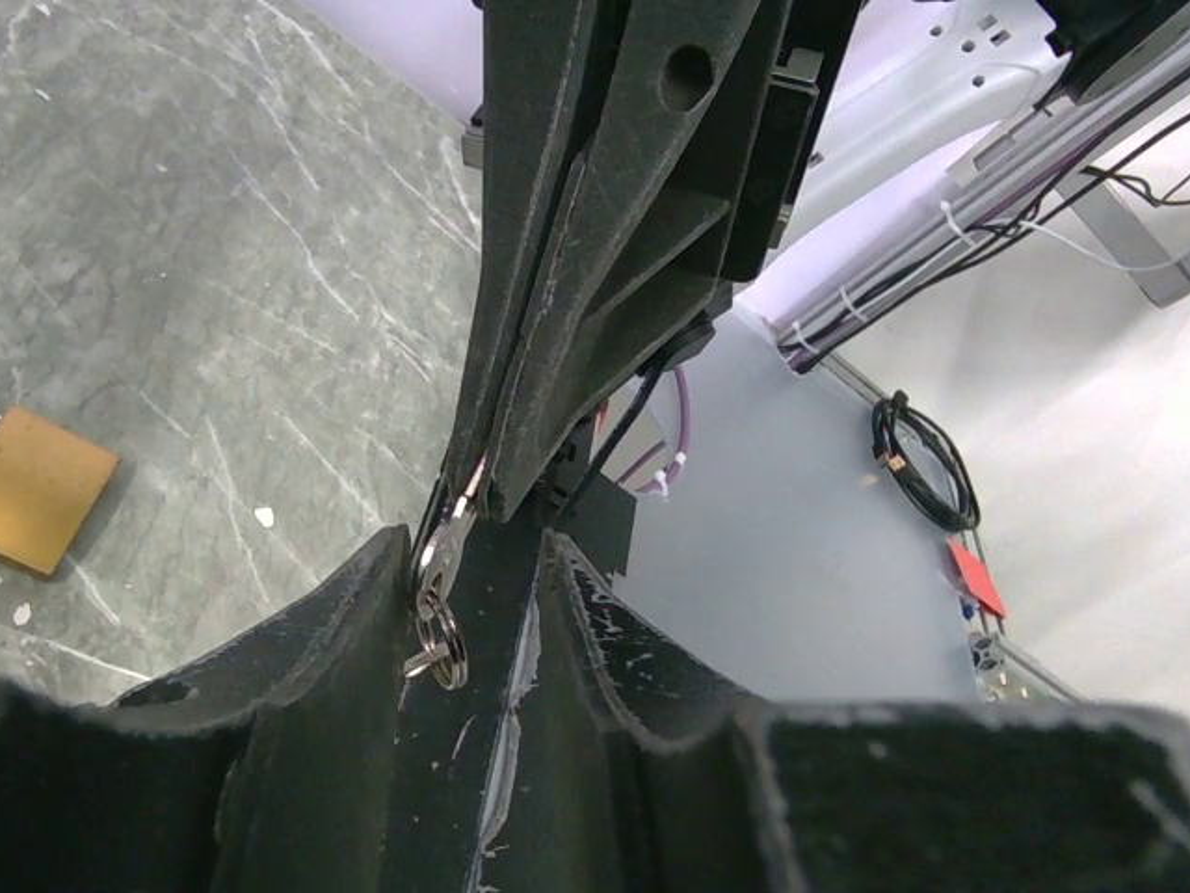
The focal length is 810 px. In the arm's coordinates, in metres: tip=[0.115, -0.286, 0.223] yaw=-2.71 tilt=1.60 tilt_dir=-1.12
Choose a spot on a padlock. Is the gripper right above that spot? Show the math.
Padlock: pixel (13, 503)
Where the gripper would land: (169, 824)
Gap right in the picture ≈ -0.088 m
Gap up in the picture ≈ 0.092 m
Picture right, in the arm's axes = (cos(yaw), sin(yaw)) = (cos(-2.71), sin(-2.71)) = (-0.908, -0.418)
Picture up, in the arm's axes = (-sin(yaw), cos(yaw)) = (0.418, -0.908)
Move = gap right · picture right + gap up · picture up = -0.088 · (-0.908, -0.418) + 0.092 · (0.418, -0.908) = (0.118, -0.047) m
Goal = tip + move = (0.115, -0.286) + (0.118, -0.047) = (0.233, -0.333) m
Length of the move = √(0.118² + (-0.047)²) = 0.127 m
Lined up (within 0.02 m)? 0.127 ≥ 0.02, so no
